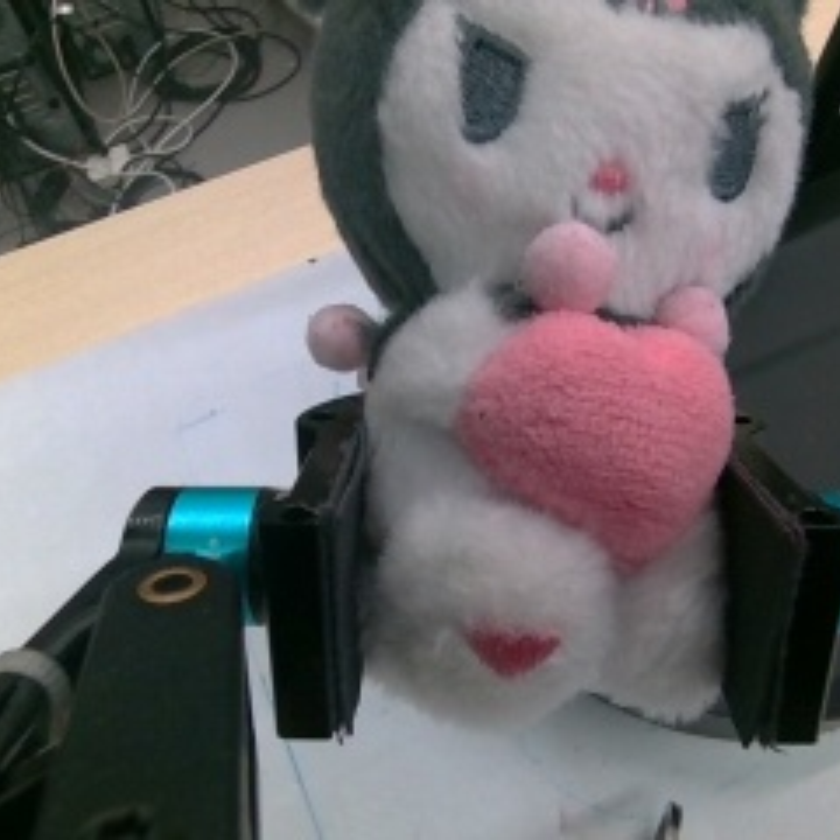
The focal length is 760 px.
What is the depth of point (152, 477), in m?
0.235
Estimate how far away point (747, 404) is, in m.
0.235
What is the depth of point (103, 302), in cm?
29.8
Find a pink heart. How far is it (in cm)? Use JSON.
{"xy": [593, 414], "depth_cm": 5.9}
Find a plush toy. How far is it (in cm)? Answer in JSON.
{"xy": [558, 138], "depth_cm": 6.5}
